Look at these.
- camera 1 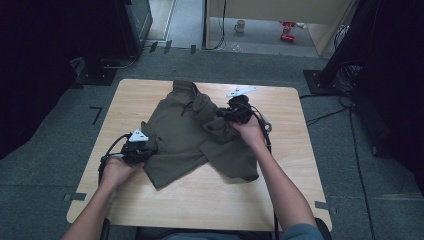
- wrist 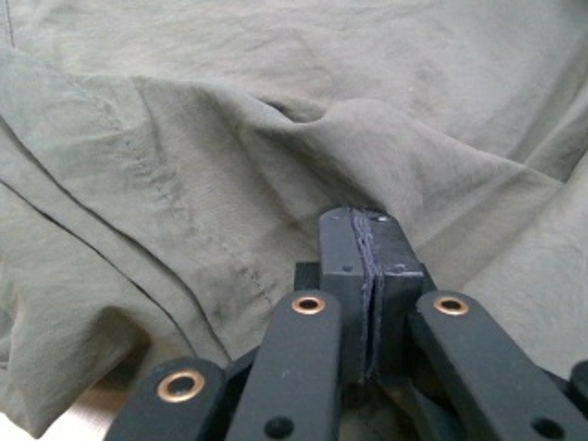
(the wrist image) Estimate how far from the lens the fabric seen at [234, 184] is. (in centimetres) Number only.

12.8

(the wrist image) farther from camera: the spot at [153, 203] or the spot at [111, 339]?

spot at [153, 203]

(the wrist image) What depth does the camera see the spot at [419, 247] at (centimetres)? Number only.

12.8

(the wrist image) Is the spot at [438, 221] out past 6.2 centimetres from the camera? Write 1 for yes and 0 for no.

1

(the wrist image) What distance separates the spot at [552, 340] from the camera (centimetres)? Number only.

10.6

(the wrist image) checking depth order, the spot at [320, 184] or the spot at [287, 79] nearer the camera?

spot at [320, 184]

